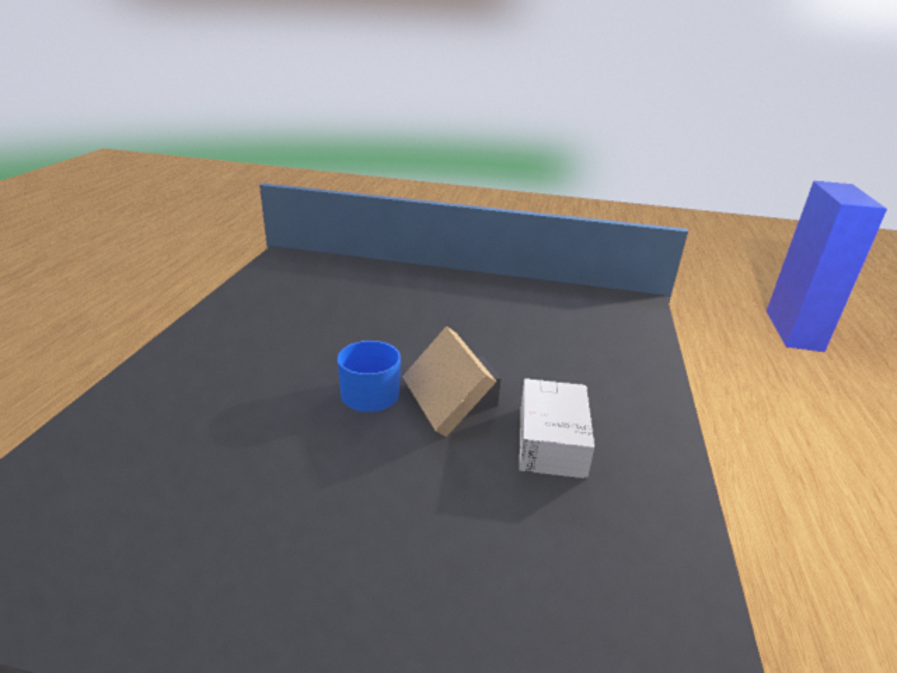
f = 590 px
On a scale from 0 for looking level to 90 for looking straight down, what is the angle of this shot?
About 31°.

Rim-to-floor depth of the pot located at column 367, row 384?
About 7.6 centimetres.

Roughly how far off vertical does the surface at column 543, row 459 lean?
About 0°.

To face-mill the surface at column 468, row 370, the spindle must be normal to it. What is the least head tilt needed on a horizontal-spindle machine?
About 43°.

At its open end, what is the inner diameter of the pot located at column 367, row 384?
About 10.4 centimetres.

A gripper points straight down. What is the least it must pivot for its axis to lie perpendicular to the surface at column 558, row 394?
About 0°.

